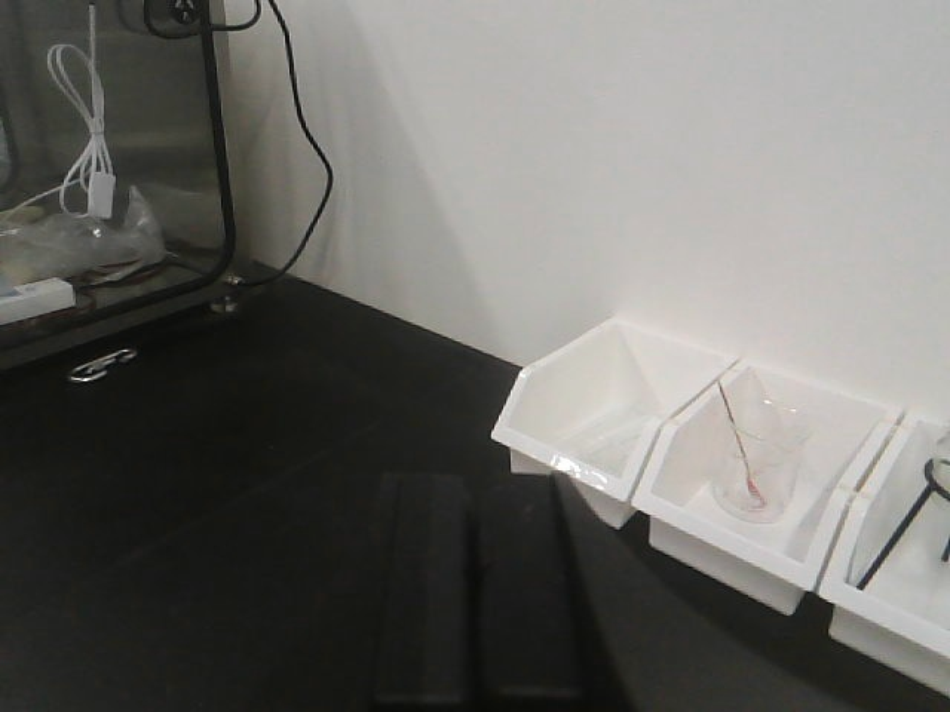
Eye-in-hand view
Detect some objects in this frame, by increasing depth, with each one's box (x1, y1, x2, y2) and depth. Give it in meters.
- white plastic bin: [819, 417, 950, 696]; 0.534 m
- white plastic bin: [632, 362, 900, 614]; 0.584 m
- white plastic bin: [493, 319, 736, 527]; 0.849 m
- white power strip: [0, 279, 76, 325]; 0.899 m
- white coiled cable: [0, 1, 116, 222]; 0.930 m
- clear plastic bag: [0, 187, 165, 285]; 0.940 m

